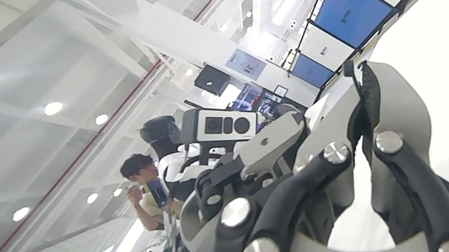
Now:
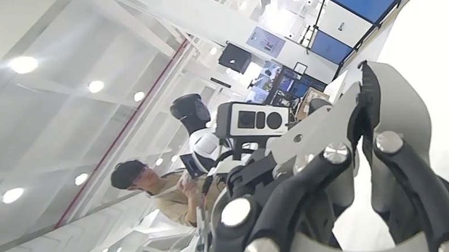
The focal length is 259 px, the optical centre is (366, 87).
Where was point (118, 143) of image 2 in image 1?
[72, 171]
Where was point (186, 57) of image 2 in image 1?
[158, 79]
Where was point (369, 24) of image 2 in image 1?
[351, 49]
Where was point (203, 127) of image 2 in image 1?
[175, 151]
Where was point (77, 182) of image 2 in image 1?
[15, 217]
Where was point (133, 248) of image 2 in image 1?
out of view
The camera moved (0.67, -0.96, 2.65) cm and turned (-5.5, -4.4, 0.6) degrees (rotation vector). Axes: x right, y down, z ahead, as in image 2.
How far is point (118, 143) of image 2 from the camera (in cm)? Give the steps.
In image 1: (72, 171)
Lens distortion: too large to triangulate
Estimated depth: about 529.7 cm
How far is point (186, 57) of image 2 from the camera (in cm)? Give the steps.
In image 1: (158, 79)
Lens distortion: too large to triangulate
Estimated depth: about 590.6 cm
